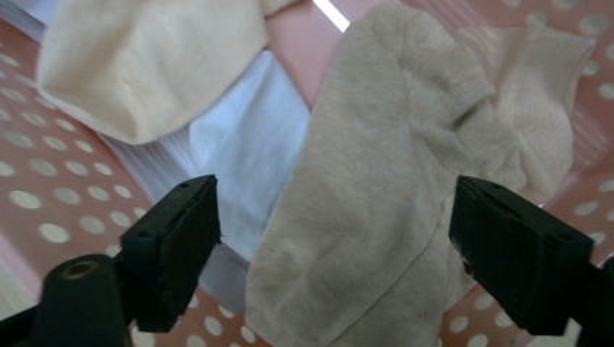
Prompt: What's the 3D distance the surface at x=368, y=198 to the surface at x=34, y=116? Tell me briefly.
Response: approx 6.0 in

Prompt: From the camera's point of view, which is nearer: the surface at x=352, y=25 or the surface at x=552, y=42? Answer in a sentence.
Response: The nearer one is the surface at x=552, y=42.

Prompt: In this image, which is closer: the surface at x=34, y=116 or the surface at x=540, y=224? Answer in a sentence.
Response: The surface at x=540, y=224 is nearer.

